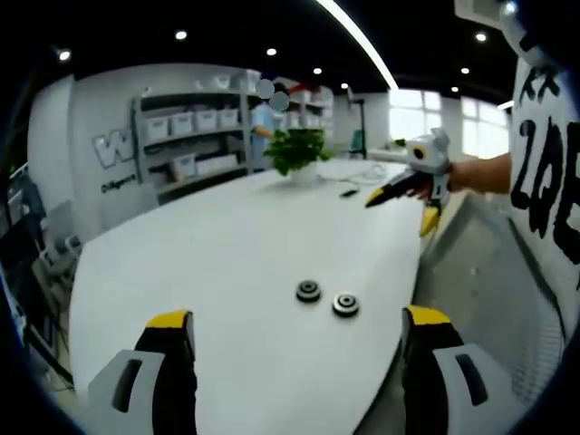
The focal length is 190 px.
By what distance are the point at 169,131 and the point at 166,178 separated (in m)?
0.75

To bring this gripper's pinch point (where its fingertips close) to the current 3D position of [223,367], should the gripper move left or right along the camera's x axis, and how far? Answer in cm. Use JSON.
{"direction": "left", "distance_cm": 9.9}

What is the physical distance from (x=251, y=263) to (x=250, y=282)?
6.4 centimetres

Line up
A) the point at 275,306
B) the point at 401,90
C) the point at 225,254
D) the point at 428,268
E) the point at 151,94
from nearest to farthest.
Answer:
the point at 275,306 < the point at 428,268 < the point at 225,254 < the point at 151,94 < the point at 401,90

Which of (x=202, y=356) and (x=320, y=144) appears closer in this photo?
(x=202, y=356)

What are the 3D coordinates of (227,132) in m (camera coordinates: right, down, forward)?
(-1.022, -1.372, 2.611)

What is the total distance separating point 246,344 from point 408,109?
5260 millimetres

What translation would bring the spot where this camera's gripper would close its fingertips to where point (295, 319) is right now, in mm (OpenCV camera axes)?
(-1, 93, 157)

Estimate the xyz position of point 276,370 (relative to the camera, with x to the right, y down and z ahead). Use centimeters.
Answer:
(-2.2, 19.0, 19.3)

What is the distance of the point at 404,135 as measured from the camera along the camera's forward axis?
3802mm

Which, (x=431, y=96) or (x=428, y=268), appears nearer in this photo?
(x=428, y=268)

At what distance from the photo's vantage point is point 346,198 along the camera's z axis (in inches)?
30.64

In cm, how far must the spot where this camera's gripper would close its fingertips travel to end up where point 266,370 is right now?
15.8

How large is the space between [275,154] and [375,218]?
584 mm

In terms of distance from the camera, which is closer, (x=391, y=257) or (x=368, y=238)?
(x=391, y=257)

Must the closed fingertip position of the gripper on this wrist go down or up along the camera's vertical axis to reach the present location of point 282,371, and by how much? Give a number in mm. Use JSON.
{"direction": "down", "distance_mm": 132}

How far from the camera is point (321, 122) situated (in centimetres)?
405.0

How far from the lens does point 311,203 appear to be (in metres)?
0.75

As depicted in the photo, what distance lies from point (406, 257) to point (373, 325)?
20.8 cm

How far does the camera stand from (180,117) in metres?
1.67

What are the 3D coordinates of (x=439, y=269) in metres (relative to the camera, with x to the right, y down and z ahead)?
(0.295, 0.097, 0.300)

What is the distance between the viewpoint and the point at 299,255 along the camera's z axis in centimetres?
43.6

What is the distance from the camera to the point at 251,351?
22.0cm

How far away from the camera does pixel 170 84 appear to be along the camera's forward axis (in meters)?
1.89

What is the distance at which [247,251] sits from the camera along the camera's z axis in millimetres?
461

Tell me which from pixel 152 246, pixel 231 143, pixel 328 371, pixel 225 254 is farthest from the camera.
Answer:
pixel 231 143

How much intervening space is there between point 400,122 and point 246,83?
365.1 centimetres
